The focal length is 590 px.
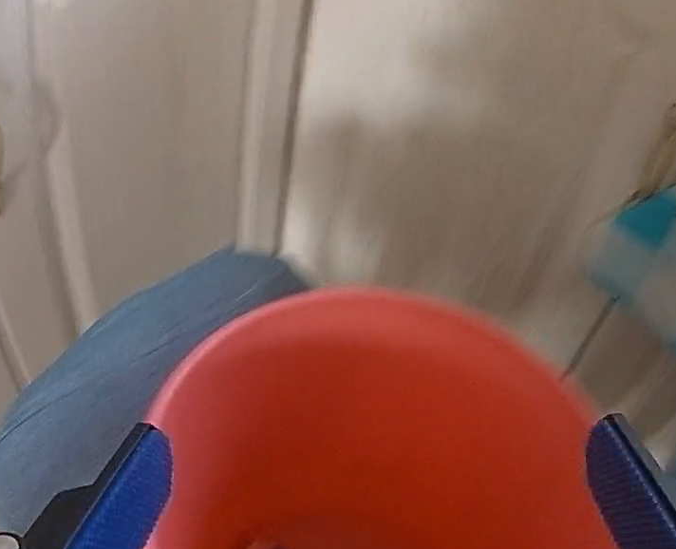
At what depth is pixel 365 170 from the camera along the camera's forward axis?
663 millimetres

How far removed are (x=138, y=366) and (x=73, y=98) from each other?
0.23m

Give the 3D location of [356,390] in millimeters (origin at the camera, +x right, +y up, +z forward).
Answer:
(10, -66, 326)

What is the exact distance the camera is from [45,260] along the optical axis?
45.1cm

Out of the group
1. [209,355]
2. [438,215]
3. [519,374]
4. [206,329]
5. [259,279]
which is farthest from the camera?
[438,215]

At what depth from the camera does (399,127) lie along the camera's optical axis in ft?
1.99

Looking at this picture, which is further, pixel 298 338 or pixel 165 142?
pixel 165 142

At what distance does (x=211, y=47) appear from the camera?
0.50m

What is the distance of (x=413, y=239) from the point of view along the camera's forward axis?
0.68 metres

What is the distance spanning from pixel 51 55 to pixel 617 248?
1.673ft

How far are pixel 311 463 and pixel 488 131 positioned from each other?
361mm

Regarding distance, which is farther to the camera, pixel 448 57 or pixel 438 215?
pixel 438 215

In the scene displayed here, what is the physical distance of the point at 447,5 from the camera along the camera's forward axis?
0.50m

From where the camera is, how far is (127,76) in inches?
17.08

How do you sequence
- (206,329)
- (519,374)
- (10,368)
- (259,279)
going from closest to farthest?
(519,374) → (206,329) → (259,279) → (10,368)

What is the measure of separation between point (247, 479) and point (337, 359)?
0.11m

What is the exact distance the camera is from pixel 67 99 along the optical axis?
0.39 meters

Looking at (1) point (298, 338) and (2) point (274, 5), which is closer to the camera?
(1) point (298, 338)

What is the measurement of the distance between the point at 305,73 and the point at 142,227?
25.4cm

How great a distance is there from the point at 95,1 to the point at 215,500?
350 mm

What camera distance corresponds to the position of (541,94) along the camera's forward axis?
19.66 inches

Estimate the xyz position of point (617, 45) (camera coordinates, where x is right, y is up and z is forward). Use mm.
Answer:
(240, 200, 435)

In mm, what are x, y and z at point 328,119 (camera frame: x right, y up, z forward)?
(-12, 178, 653)
